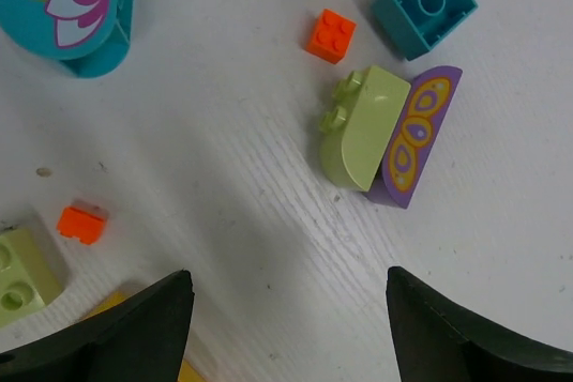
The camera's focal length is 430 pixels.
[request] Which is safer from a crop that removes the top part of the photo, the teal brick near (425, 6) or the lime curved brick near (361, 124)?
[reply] the lime curved brick
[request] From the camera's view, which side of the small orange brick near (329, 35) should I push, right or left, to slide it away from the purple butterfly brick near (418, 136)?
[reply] right
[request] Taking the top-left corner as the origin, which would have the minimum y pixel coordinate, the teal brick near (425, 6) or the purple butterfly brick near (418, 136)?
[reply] the teal brick
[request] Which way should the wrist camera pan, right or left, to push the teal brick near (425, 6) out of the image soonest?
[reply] left
